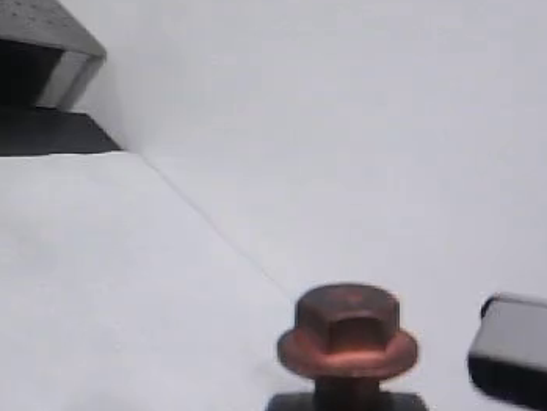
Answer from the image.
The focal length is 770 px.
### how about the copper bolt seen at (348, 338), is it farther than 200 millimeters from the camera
No.

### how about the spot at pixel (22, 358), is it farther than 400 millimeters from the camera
Yes.

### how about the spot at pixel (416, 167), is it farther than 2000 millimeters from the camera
No.

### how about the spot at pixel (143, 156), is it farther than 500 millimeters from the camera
Yes.

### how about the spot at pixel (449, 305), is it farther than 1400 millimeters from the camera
No.

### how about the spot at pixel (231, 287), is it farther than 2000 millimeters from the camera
No.

